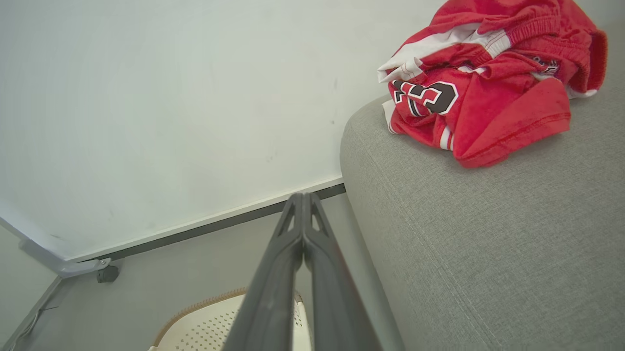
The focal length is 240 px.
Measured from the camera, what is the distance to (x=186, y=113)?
58.3cm

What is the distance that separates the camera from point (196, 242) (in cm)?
81.7

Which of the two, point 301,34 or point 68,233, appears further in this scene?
point 68,233

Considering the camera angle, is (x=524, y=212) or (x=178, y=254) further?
(x=178, y=254)

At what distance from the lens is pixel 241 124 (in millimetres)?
613

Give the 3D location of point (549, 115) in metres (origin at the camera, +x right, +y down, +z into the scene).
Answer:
(0.214, -0.072, 0.203)

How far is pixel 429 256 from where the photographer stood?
0.748 ft

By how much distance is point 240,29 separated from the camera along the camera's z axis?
0.488 m

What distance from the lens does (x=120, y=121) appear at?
1.896ft

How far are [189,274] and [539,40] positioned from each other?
2.904ft

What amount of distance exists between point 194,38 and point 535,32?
0.571 m

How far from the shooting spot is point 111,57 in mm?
493

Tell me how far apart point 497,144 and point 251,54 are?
0.507 m

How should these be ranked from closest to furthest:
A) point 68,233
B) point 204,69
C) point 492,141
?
point 492,141
point 204,69
point 68,233

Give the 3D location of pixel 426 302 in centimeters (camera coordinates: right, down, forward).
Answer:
(10.8, 10.4, 22.3)

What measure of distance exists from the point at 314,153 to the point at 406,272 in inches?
18.90

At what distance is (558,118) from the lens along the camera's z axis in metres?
0.203

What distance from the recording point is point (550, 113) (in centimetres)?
20.4

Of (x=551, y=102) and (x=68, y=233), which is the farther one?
(x=68, y=233)

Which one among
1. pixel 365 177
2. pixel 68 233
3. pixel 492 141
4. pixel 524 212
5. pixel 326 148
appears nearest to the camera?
pixel 524 212

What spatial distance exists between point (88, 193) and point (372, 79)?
884 mm

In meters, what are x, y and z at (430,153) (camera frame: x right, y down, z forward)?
(0.143, -0.050, 0.284)

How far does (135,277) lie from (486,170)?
0.998m
